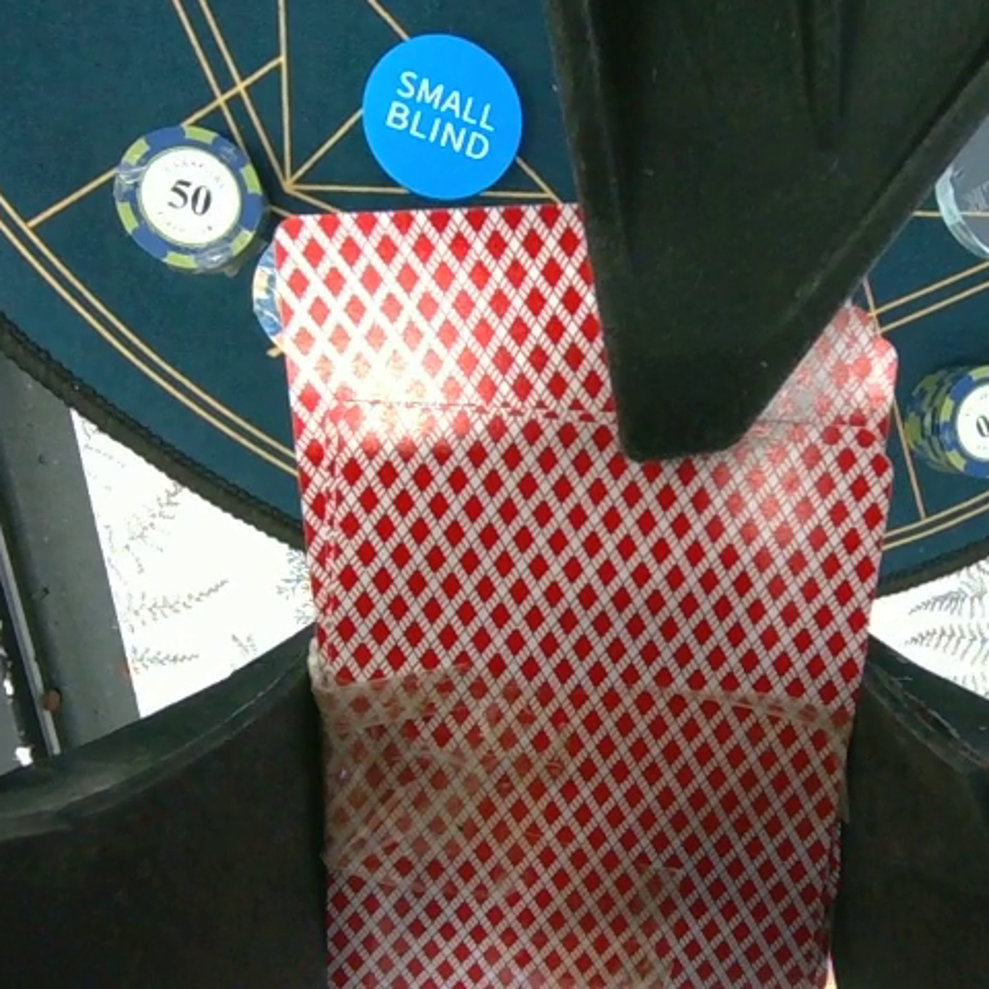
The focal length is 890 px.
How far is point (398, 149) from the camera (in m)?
0.28
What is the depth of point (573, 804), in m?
0.10
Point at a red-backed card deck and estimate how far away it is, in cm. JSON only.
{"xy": [594, 608], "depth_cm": 9.9}
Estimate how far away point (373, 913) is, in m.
0.11
